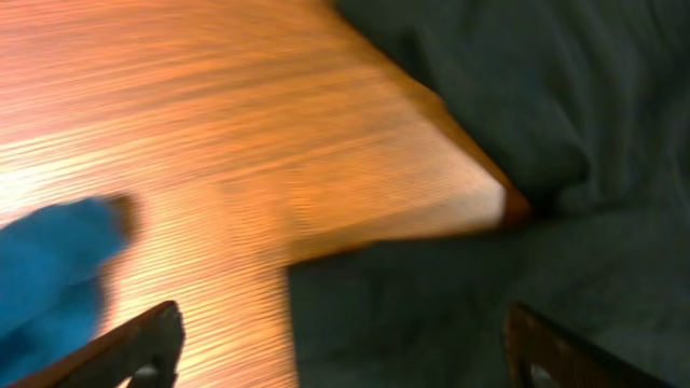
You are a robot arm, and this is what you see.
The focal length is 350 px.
The black cloth at (556,75) — how much sideways and how much up or down to line up?
Answer:
5.9 inches to the right, then 1.6 inches up
Do I correct left or right to get aligned with the fabric at (58,244)?
Answer:
Left
how much further does the gripper need to advance to be level with the black cloth at (556,75)
Answer:
~7.4 inches
Along the gripper's pointing direction, how far is the fingertip plane from the fabric at (58,244)?
Answer:
~2.2 inches
